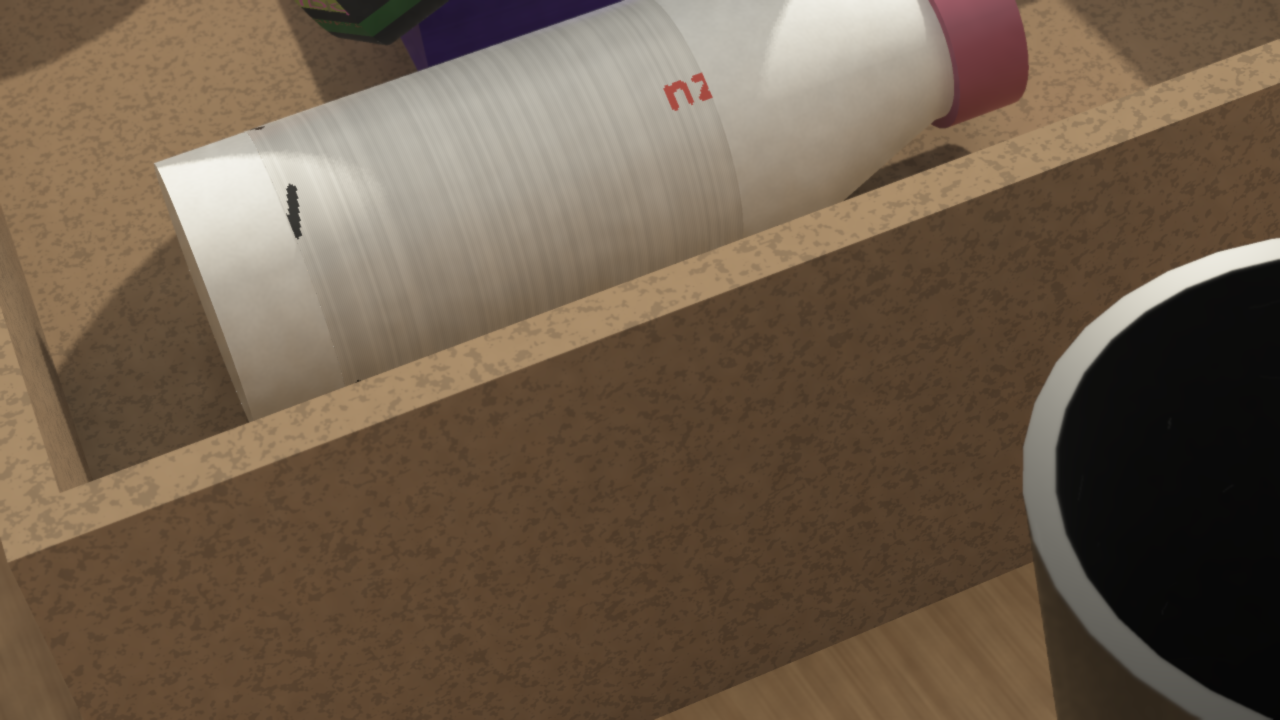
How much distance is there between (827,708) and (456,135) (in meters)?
0.10

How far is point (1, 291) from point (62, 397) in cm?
6.7

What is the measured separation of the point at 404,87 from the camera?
13.89 inches

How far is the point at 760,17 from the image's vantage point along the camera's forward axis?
356 mm

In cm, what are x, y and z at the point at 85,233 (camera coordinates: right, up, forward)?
(-10.1, 2.3, 40.9)

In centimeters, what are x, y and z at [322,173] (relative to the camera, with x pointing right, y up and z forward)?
(-4.8, 2.8, 34.0)

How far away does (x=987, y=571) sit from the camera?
32.9cm

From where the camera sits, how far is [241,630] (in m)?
0.28

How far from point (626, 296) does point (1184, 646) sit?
0.08 m

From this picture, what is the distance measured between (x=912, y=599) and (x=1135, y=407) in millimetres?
100

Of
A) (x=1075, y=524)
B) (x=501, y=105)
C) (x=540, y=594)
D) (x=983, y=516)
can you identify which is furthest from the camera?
(x=501, y=105)

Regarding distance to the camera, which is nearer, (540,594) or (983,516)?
(540,594)

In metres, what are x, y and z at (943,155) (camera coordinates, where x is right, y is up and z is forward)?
(0.054, 0.036, 0.397)

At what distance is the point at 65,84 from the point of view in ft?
1.45

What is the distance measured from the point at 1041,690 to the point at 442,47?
171 millimetres

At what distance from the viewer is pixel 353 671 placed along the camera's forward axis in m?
0.29

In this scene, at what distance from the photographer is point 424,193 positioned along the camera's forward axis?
1.118ft

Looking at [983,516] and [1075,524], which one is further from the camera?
[983,516]

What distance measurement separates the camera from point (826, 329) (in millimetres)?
283

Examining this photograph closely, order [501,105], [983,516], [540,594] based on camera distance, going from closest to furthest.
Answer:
[540,594], [983,516], [501,105]

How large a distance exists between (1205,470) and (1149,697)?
0.181 ft

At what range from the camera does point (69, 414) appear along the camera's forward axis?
369 millimetres
